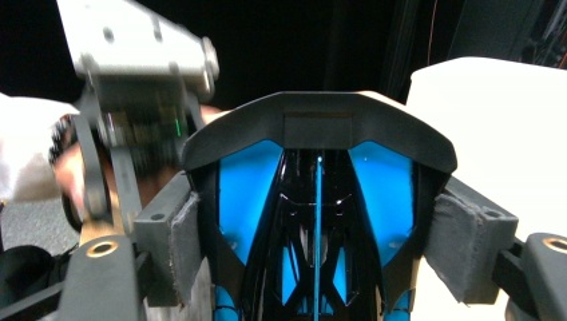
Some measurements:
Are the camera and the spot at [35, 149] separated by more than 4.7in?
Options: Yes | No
Yes
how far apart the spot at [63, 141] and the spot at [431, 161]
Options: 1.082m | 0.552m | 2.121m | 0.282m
0.282m
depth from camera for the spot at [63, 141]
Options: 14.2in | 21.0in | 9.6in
9.6in
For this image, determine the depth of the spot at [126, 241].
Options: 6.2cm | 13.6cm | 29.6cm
6.2cm
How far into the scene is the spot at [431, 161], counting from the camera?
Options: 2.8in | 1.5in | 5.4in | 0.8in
2.8in
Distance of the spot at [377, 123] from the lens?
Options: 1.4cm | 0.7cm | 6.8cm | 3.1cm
6.8cm
